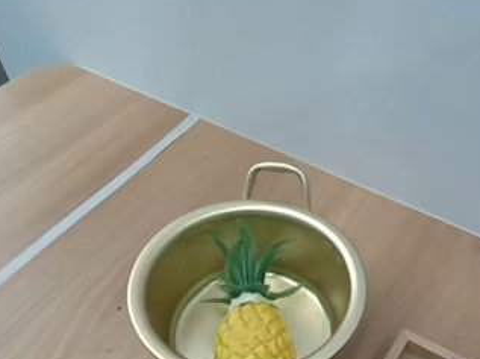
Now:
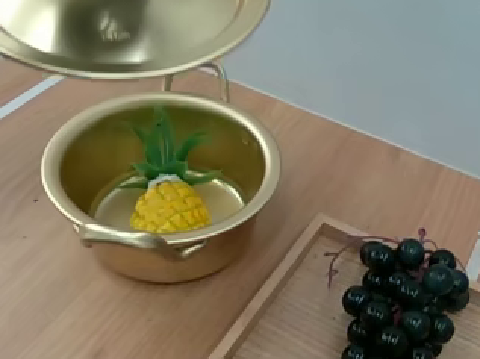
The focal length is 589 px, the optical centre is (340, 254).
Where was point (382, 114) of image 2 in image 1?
[466, 206]
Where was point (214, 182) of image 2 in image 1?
[295, 294]
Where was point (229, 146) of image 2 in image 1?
[310, 251]
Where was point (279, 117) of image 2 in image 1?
[358, 205]
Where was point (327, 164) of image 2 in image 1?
[409, 261]
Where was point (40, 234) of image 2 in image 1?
[124, 347]
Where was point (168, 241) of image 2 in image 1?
out of view
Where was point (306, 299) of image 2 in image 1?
out of view
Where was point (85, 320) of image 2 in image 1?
out of view
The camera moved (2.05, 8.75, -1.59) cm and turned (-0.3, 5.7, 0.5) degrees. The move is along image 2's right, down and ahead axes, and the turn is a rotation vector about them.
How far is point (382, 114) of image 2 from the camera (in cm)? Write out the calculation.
Same point in image 1: (466, 206)
Lens distortion: small
Corrected for the turn = (466, 206) rotated by (0.3, -5.7, -0.5) degrees = (405, 203)
Parallax in y = 203 − 114 = 89 px
Pixels from centre = 203 − 254 = -51 px
Depth = (focal length × move down − pixels from centre × move ahead) ÷ parallax = (589 × 8.75 − (-51) × (-1.59)) ÷ 89 = (5153.75 − 81.09) ÷ 89 = 5072.66 ÷ 89 = 57.0 cm
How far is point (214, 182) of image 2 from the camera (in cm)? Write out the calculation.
Same point in image 1: (295, 294)
Lens distortion: small
Corrected for the turn = (295, 294) rotated by (0.3, -5.7, -0.5) degrees = (236, 292)
Parallax in y = 292 − 182 = 110 px
Pixels from centre = 292 − 254 = 38 px
Depth = (focal length × move down − pixels from centre × move ahead) ÷ parallax = (589 × 8.75 − 38 × (-1.59)) ÷ 110 = (5153.75 − (-60.42)) ÷ 110 = 5214.17 ÷ 110 = 47.4 cm
